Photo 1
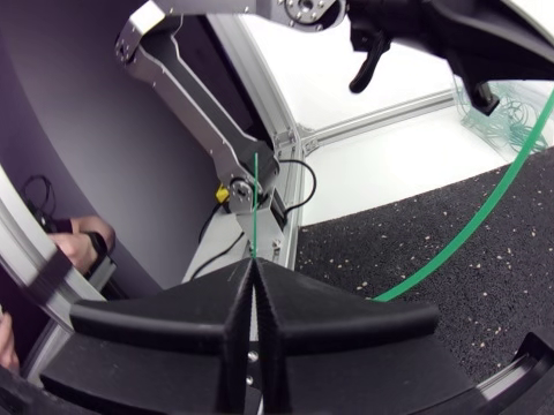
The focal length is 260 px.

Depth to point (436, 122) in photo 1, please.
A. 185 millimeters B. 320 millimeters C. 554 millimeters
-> C
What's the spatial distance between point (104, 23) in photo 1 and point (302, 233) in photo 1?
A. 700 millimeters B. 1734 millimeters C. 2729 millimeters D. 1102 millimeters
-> B
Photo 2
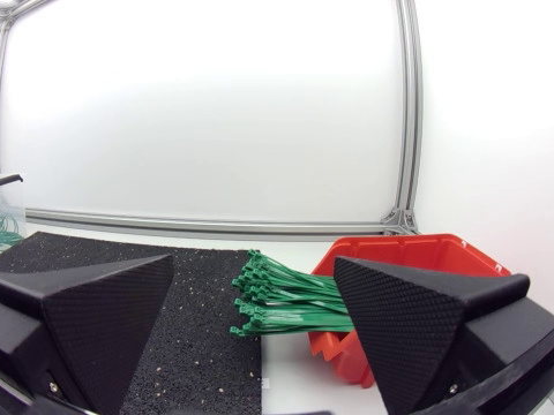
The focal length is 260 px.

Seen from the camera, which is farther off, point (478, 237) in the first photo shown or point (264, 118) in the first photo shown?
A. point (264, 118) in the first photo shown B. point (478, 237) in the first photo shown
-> A
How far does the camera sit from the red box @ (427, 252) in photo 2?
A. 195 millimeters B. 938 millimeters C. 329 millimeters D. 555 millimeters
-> C
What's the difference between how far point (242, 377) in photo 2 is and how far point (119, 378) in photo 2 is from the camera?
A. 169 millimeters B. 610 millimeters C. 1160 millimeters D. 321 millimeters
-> A
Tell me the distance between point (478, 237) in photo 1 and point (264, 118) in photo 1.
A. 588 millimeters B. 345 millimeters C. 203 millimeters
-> A
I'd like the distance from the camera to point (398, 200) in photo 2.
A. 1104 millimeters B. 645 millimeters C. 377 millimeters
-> B
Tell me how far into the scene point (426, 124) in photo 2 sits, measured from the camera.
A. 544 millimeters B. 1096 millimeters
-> A
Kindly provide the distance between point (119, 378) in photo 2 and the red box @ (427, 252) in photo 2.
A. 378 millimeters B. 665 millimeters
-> A
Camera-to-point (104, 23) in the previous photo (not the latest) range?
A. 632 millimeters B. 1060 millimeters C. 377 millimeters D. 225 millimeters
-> B
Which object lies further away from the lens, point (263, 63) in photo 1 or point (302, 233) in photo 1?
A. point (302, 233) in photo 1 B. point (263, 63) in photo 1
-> B
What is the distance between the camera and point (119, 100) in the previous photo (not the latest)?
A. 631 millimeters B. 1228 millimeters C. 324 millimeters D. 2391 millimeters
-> B
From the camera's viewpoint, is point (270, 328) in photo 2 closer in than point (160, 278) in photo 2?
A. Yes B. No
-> B
